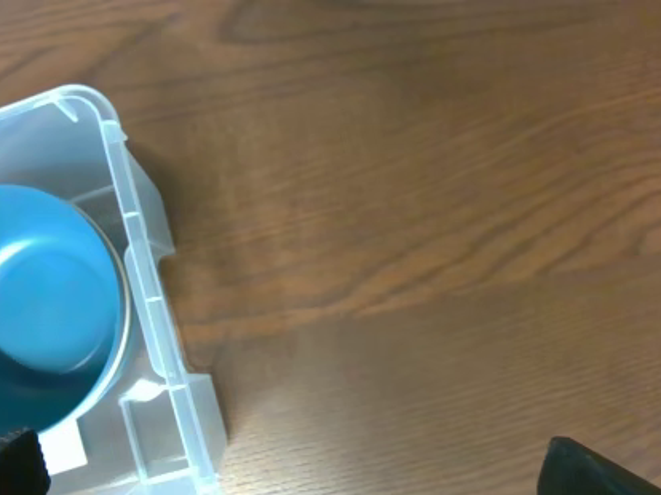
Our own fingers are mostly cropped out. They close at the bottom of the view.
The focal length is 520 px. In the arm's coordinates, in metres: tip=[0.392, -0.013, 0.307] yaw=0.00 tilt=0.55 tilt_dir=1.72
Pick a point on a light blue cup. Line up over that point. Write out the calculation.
Light blue cup: pixel (7, 296)
Where the gripper would land: (323, 375)
Error right in the picture ≈ -0.240 m
Error up in the picture ≈ 0.059 m
Picture right, in the arm's axes = (cos(yaw), sin(yaw)) = (cos(0.00), sin(0.00)) = (1.000, 0.000)
Picture up, in the arm's axes = (-sin(yaw), cos(yaw)) = (0.000, 1.000)
Move = error right · picture right + error up · picture up = -0.240 · (1.000, 0.000) + 0.059 · (0.000, 1.000) = (-0.240, 0.059) m
Target = tip + move = (0.392, -0.013) + (-0.240, 0.059) = (0.152, 0.046) m
Length of the move = √((-0.240)² + 0.059²) = 0.247 m
Lined up to begin with (within 0.02 m)? 0.247 ≥ 0.02, so no
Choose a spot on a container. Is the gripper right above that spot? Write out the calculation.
Container: pixel (138, 460)
Where the gripper would land: (323, 375)
Error right in the picture ≈ -0.148 m
Error up in the picture ≈ -0.070 m
Picture right, in the arm's axes = (cos(yaw), sin(yaw)) = (cos(0.00), sin(0.00)) = (1.000, 0.000)
Picture up, in the arm's axes = (-sin(yaw), cos(yaw)) = (0.000, 1.000)
Move = error right · picture right + error up · picture up = -0.148 · (1.000, 0.000) + (-0.070) · (0.000, 1.000) = (-0.148, -0.070) m
Target = tip + move = (0.392, -0.013) + (-0.148, -0.070) = (0.244, -0.083) m
Length of the move = √((-0.148)² + (-0.070)²) = 0.164 m
Lined up (within 0.02 m)? 0.164 ≥ 0.02, so no
